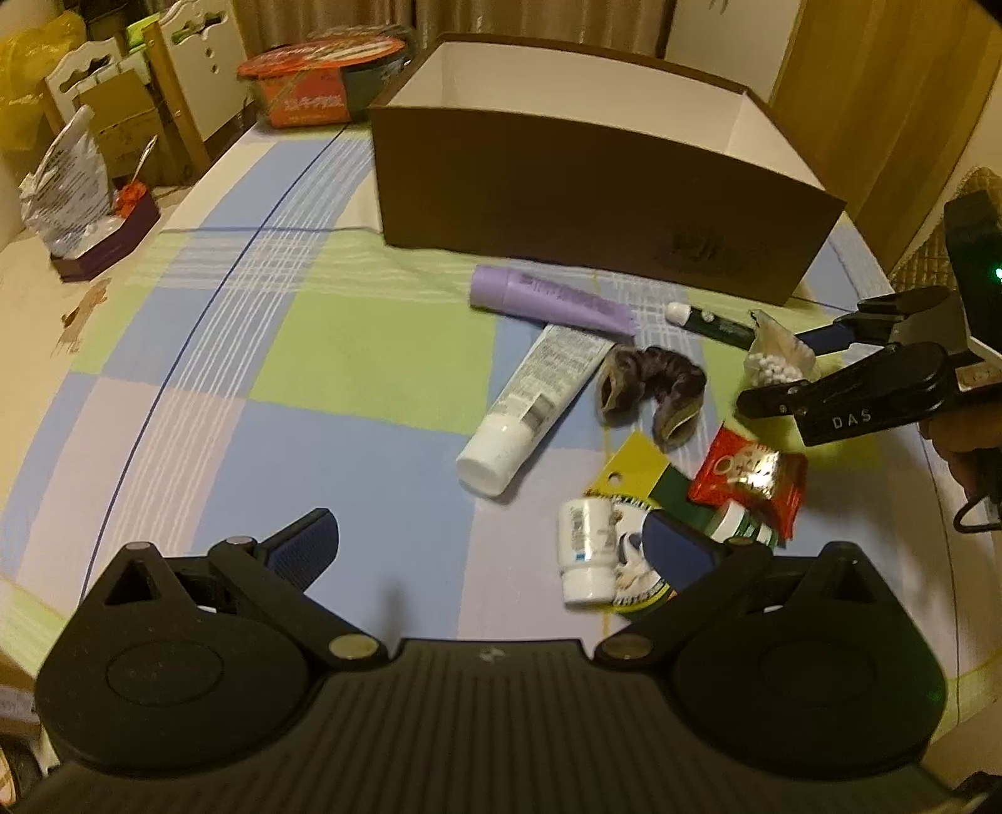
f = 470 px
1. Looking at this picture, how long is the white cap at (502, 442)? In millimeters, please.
42 mm
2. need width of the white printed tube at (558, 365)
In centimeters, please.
3.2 cm
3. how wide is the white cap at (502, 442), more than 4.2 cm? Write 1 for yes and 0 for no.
0
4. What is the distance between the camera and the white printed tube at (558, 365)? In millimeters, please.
267 mm
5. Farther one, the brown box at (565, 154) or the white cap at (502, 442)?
The brown box
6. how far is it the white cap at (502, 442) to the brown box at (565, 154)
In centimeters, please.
18.4 cm
